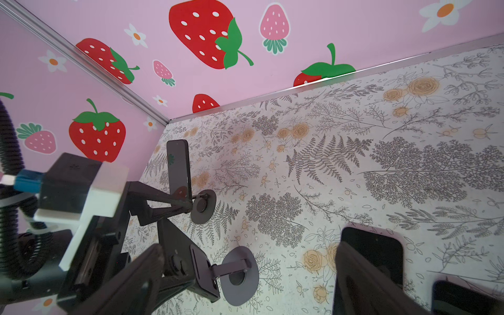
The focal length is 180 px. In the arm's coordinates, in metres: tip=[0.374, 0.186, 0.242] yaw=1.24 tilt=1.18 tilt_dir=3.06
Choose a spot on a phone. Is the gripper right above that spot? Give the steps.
Phone: at (454, 300)
Spot straight below the gripper: (331, 282)
Error right in the image: about 0.121 m
Error up in the image: about -0.017 m
Image right, in the arm's axes = (cos(yaw), sin(yaw)) = (cos(1.24), sin(1.24)) = (0.325, 0.946)
Image up, in the arm's axes = (-sin(yaw), cos(yaw)) = (-0.946, 0.325)
Move = error right * image right + error up * image up = 0.121 * (0.325, 0.946) + (-0.017) * (-0.946, 0.325) = (0.055, 0.109) m
Target = tip + move = (0.374, 0.186) + (0.055, 0.109) = (0.429, 0.295) m
Distance to move = sqrt(0.055^2 + 0.109^2) = 0.122 m
Lined up (within 0.02 m)? 0.122 >= 0.02, so no
